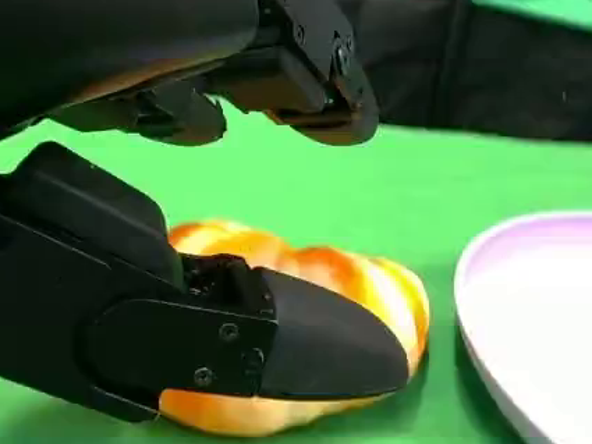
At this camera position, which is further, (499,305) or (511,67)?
(511,67)

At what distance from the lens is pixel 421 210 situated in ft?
1.060

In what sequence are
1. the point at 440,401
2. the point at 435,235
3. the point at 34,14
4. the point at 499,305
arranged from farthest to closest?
the point at 435,235
the point at 499,305
the point at 440,401
the point at 34,14

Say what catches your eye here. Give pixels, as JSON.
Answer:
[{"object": "bread", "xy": [374, 283]}]

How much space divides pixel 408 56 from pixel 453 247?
0.531m

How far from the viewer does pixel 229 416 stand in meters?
0.158

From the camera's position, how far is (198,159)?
1.248 ft

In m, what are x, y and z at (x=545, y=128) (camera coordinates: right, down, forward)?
(0.346, -0.131, 0.771)

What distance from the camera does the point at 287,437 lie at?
0.549 ft

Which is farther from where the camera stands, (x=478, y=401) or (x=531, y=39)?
(x=531, y=39)

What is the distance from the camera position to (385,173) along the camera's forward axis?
1.231 ft

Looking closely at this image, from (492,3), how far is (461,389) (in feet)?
2.169

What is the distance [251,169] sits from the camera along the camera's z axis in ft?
1.211

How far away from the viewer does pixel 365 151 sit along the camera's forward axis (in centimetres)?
41.7

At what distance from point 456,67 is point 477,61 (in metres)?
0.028

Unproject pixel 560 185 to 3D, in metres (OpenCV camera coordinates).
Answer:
(0.178, -0.025, 0.375)

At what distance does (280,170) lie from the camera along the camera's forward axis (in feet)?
1.212

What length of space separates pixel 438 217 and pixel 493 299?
99mm
